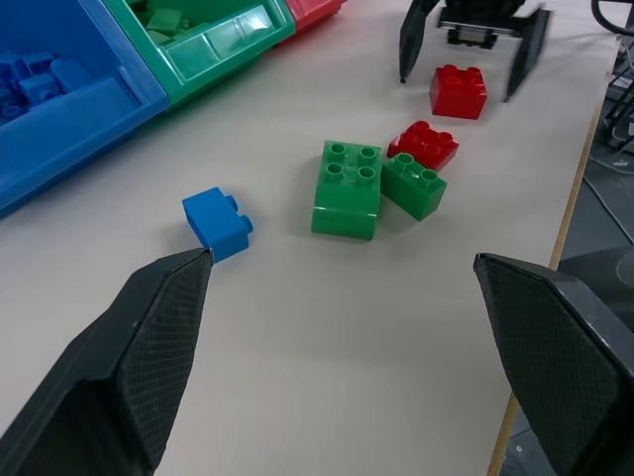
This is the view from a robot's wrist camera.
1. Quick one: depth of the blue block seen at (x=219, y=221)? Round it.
Around 0.18m.
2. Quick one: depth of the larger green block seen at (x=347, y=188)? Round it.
Around 0.19m.
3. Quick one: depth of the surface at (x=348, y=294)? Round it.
Around 0.17m.
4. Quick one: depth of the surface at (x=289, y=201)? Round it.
Around 0.21m.
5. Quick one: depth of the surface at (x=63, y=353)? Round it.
Around 0.06m.
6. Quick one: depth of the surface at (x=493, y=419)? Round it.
Around 0.14m.
